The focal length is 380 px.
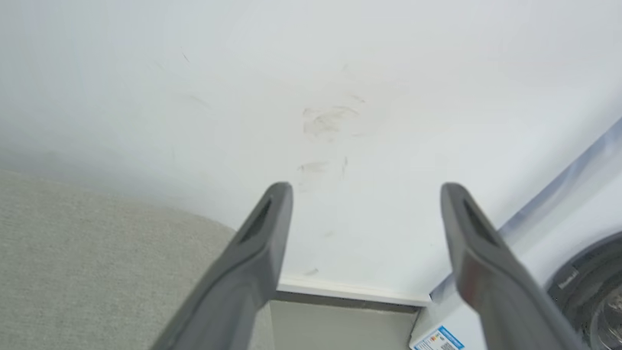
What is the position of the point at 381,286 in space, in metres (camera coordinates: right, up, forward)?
(0.165, -0.259, 0.865)

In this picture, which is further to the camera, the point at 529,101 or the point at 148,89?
the point at 529,101

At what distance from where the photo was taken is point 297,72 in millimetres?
513

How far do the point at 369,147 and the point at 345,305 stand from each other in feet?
1.588

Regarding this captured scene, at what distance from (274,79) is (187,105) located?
0.120m

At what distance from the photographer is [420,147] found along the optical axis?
62.7 centimetres

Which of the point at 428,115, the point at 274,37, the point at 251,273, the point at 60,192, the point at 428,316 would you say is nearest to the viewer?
the point at 251,273

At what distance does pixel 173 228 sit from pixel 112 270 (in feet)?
0.277

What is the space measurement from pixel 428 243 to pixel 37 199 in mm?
668

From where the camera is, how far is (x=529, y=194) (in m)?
0.763

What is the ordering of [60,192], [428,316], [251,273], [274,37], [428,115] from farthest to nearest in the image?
1. [428,316]
2. [428,115]
3. [274,37]
4. [60,192]
5. [251,273]

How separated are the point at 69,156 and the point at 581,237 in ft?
2.859

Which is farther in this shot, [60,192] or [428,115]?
[428,115]

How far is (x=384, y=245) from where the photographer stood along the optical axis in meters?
0.771

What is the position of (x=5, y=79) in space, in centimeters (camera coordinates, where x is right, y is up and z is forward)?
(-35.2, 11.2, 46.9)

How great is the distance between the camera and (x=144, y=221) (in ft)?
1.363

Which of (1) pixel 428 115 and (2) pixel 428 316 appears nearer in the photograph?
(1) pixel 428 115

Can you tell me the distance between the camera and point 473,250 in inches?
3.20

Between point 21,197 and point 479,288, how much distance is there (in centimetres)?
41.4

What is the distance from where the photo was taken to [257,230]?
0.301 ft

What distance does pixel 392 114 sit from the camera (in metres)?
0.576

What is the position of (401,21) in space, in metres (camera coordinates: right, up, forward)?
(0.121, 0.206, 0.488)

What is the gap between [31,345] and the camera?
0.919ft
